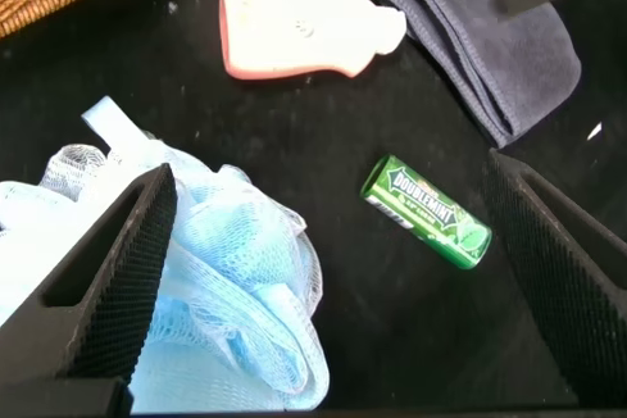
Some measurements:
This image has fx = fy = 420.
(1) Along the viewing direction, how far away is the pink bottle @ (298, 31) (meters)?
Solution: 0.231 m
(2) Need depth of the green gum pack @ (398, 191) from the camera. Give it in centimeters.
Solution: 24.0 cm
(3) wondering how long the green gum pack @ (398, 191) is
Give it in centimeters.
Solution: 8.4 cm
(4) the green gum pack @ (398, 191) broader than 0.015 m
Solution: yes
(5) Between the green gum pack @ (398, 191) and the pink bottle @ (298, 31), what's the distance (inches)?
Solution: 4.2 in
